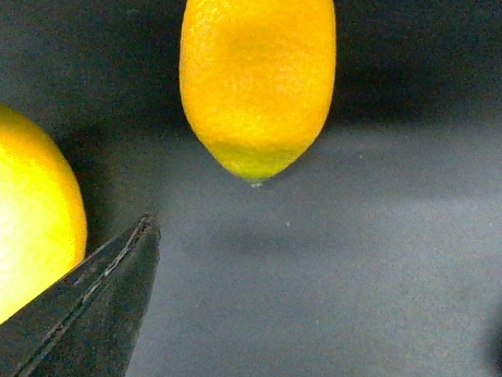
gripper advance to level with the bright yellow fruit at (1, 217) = 1.9 centimetres
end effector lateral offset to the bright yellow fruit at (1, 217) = 9.2 centimetres to the left
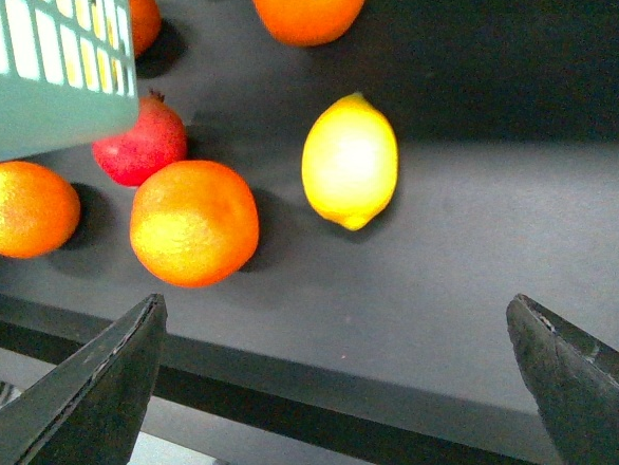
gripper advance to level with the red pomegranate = 23.7 centimetres
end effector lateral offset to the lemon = 2.3 centimetres to the right
